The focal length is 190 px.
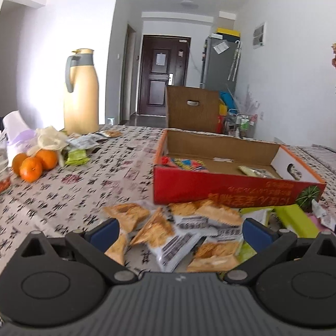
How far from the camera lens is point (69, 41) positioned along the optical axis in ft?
7.21

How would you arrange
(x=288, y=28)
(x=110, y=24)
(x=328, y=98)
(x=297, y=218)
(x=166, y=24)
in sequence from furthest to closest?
(x=166, y=24), (x=110, y=24), (x=288, y=28), (x=328, y=98), (x=297, y=218)

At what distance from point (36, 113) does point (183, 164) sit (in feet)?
11.08

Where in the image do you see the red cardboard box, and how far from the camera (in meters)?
(229,190), 0.293 meters

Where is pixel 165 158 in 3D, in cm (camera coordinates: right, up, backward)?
(-0.5, 2.0, -40.2)

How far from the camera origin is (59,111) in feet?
8.78

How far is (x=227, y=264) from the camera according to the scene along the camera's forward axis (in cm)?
18.2

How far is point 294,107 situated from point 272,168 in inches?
46.19

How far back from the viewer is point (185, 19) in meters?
3.53

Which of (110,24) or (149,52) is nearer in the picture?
(110,24)

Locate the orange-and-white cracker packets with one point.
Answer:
[183,227]

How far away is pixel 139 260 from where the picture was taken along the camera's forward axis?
8.37 inches

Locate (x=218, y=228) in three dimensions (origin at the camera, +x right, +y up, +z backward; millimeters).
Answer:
(67, -81, -246)

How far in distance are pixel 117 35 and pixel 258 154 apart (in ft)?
10.08

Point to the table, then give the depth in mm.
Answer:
(53, 196), 307 mm

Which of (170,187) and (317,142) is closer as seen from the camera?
(170,187)

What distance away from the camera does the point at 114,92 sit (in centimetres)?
300.8

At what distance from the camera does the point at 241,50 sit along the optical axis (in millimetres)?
2522

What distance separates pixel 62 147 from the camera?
1.374ft

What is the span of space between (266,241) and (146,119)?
14.344ft

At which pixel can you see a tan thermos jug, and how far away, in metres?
(80, 90), 0.574 metres
